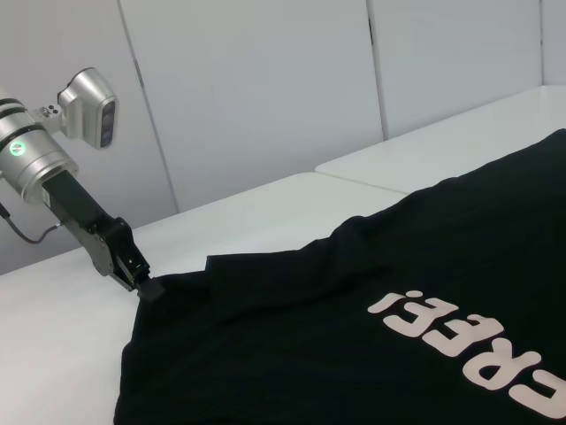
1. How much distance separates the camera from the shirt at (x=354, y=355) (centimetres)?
Approx. 38.5 centimetres.
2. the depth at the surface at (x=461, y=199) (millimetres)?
Approx. 628 millimetres.
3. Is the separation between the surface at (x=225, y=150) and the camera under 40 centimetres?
No.
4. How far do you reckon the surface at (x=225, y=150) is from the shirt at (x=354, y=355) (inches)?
Approx. 23.4 inches.
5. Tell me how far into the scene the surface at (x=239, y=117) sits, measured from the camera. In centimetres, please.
Approx. 90.9 centimetres.
